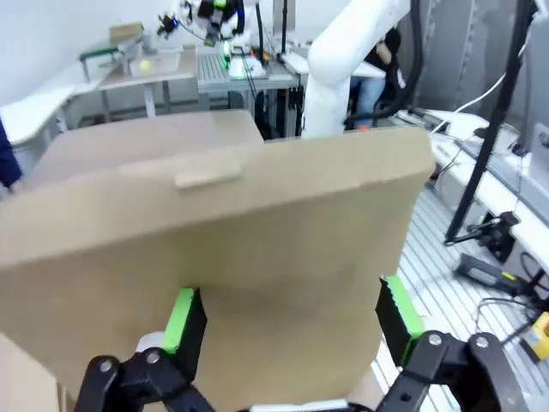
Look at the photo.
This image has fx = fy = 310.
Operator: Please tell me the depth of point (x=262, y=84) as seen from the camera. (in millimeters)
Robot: 1689mm
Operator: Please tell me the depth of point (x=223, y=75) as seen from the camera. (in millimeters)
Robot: 1775mm
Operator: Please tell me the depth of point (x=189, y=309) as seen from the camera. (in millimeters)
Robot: 116mm
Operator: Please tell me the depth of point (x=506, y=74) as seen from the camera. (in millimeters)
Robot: 341mm
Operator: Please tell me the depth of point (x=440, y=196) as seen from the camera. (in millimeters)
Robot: 815mm
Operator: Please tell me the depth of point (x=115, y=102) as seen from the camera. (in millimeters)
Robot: 2525mm
